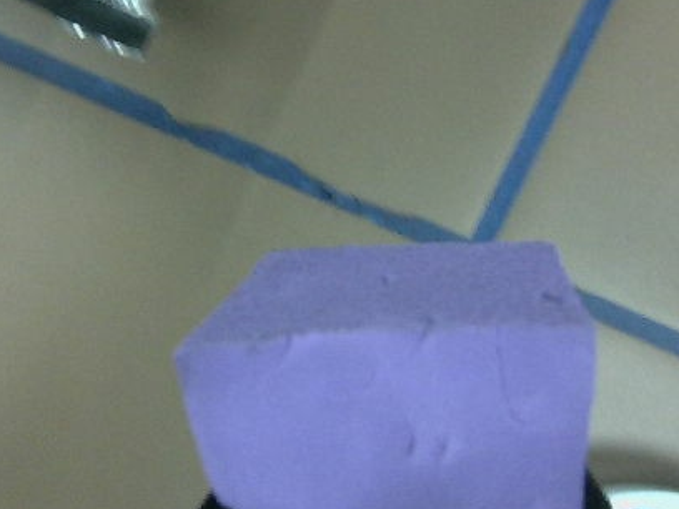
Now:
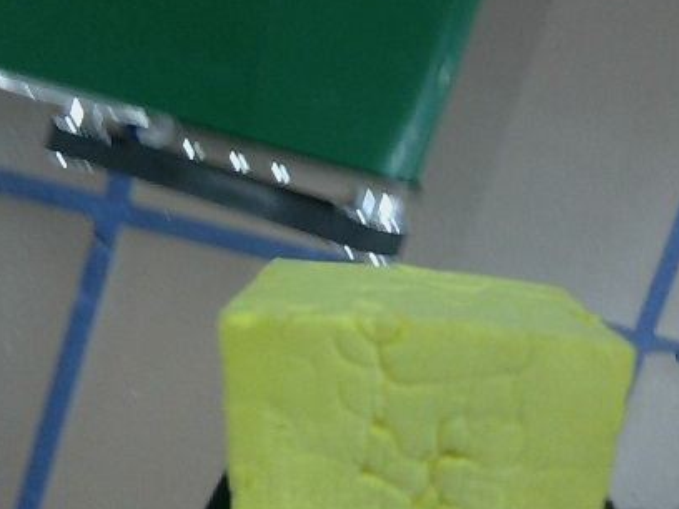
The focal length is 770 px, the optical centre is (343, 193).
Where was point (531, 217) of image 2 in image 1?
[363, 84]
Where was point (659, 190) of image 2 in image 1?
[515, 77]
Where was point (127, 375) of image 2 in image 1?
out of view
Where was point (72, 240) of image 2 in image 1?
out of view
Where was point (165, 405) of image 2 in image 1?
out of view
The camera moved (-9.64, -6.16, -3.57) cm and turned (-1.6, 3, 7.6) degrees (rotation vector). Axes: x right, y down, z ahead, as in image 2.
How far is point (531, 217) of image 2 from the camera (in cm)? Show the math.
Match in image 1: (363, 84)
Lens distortion: small
Corrected for the turn = (363, 84) rotated by (1.6, -3, -7.6) degrees = (307, 63)
Disparity in x = 307 − 531 = -224 px
Pixels from centre = 307 − 343 = -36 px
Depth = (focal length × move right − pixels from centre × move ahead) / disparity = (770 × (-9.64) − (-36) × (-3.57)) / (-224) = (-7422.8 − 128.52) / (-224) = -7551.32 / (-224) = 33.7 cm
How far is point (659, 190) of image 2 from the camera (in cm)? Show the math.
Match in image 1: (515, 77)
Lens distortion: small
Corrected for the turn = (515, 77) rotated by (1.6, -3, -7.6) degrees = (456, 37)
Disparity in x = 456 − 659 = -203 px
Pixels from centre = 456 − 343 = 113 px
Depth = (focal length × move right − pixels from centre × move ahead) / disparity = (770 × (-9.64) − 113 × (-3.57)) / (-203) = (-7422.8 − (-403.41)) / (-203) = -7019.39 / (-203) = 34.6 cm
